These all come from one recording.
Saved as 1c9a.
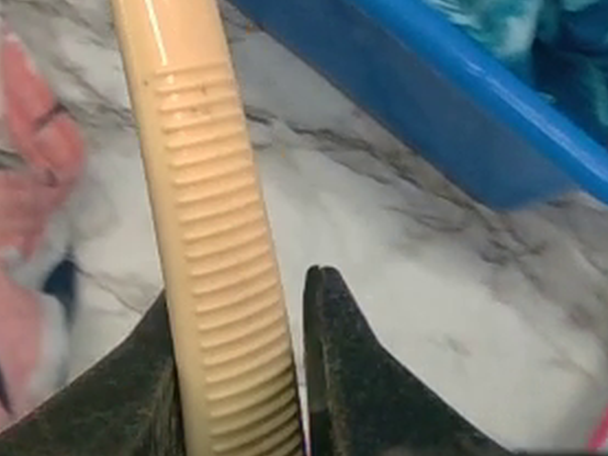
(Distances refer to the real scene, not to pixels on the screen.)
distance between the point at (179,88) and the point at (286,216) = 13.9 in
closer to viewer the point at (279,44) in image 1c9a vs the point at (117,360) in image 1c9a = the point at (117,360) in image 1c9a
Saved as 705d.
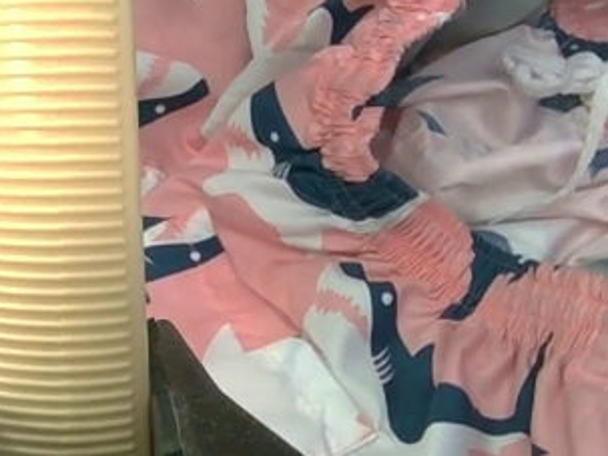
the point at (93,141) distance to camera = 4.0 in
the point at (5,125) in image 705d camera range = 3.9 in
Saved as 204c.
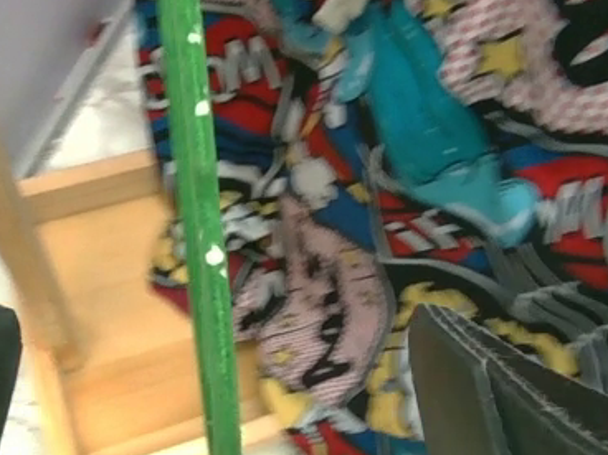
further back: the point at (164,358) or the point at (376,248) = the point at (164,358)
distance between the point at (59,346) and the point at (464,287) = 10.8 in
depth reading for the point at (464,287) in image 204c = 14.3 in
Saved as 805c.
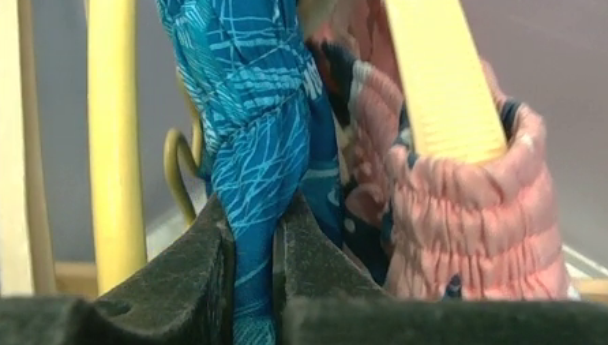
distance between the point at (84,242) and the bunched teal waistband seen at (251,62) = 23.9 in
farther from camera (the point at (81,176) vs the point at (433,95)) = the point at (81,176)
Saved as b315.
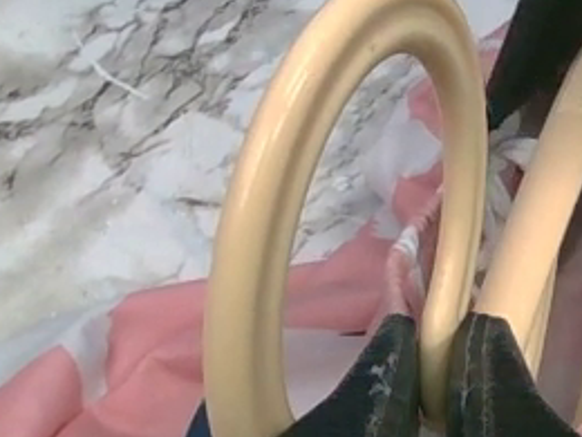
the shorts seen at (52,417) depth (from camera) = 13.1 in
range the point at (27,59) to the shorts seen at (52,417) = 5.6 in
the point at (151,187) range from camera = 15.1 in
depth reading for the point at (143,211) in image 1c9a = 17.2 in
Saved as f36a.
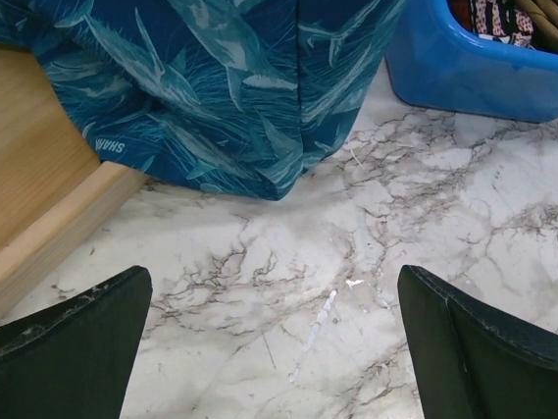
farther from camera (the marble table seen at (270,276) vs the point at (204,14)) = the marble table seen at (270,276)
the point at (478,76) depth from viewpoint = 16.9 in
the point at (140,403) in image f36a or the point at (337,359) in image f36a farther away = the point at (337,359) in image f36a
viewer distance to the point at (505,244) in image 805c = 4.4 in
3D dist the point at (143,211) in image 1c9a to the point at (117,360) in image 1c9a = 13.3 in
